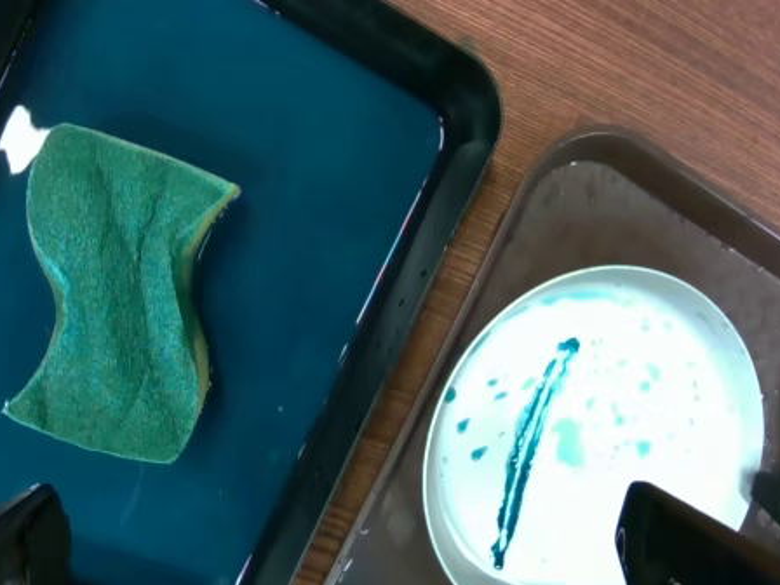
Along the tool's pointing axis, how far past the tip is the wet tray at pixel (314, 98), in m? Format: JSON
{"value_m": 0.185}
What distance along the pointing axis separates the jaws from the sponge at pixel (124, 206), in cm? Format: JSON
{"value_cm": 12.5}
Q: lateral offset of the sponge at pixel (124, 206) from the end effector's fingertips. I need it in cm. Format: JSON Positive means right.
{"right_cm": -7.8}
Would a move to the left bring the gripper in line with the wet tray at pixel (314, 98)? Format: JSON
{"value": true}
